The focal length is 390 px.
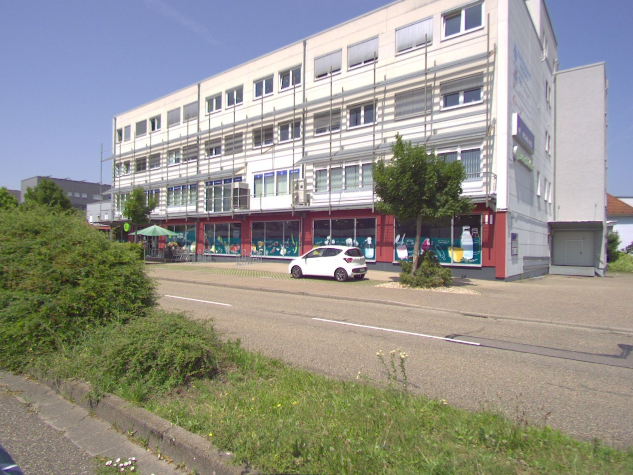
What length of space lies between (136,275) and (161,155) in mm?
31906

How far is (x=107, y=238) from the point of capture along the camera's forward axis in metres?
5.81

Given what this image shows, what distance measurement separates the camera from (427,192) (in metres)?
14.5

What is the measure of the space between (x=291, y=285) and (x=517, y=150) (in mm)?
12416

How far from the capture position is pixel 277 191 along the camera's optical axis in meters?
26.6

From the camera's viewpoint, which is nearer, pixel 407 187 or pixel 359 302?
pixel 359 302

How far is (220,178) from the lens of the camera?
29754 millimetres

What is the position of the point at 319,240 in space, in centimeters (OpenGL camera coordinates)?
(17, -19, -2414)

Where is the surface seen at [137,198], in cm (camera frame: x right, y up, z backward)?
(-1264, 267, -2706)

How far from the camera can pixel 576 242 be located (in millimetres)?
29939

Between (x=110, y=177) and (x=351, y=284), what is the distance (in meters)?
34.0

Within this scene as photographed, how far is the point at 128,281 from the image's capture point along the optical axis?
533 cm

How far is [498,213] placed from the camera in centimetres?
1827

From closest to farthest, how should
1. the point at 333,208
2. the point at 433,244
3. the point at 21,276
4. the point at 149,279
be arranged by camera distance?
the point at 21,276 < the point at 149,279 < the point at 433,244 < the point at 333,208

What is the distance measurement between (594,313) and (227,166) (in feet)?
79.9

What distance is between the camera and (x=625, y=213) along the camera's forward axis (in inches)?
1980

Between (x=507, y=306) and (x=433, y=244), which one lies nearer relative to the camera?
(x=507, y=306)

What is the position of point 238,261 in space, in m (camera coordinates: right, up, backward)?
(-5.67, -1.68, -28.36)

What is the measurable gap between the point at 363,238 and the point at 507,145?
27.1 ft

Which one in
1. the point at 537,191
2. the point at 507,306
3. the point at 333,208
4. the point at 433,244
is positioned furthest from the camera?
the point at 537,191

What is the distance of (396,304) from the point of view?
1134 centimetres

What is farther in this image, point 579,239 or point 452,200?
point 579,239

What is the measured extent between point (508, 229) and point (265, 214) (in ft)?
48.2
